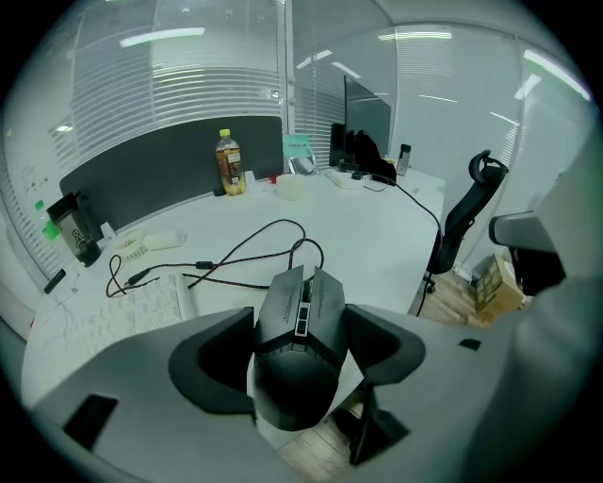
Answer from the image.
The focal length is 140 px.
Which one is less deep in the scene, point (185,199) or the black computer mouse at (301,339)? black computer mouse at (301,339)
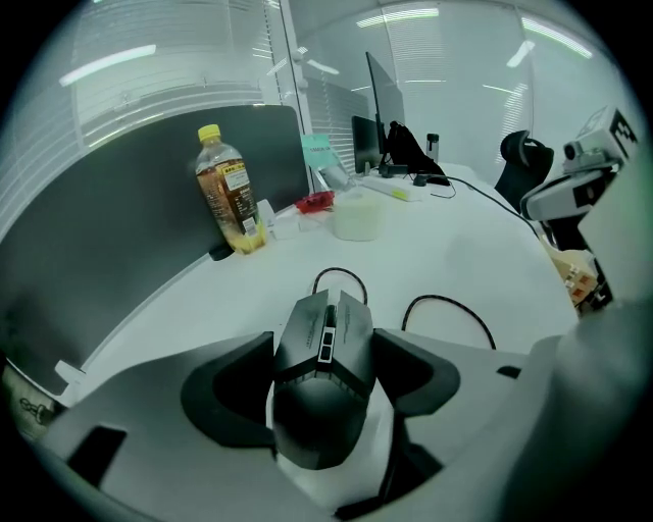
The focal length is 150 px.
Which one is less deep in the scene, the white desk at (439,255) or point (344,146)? white desk at (439,255)
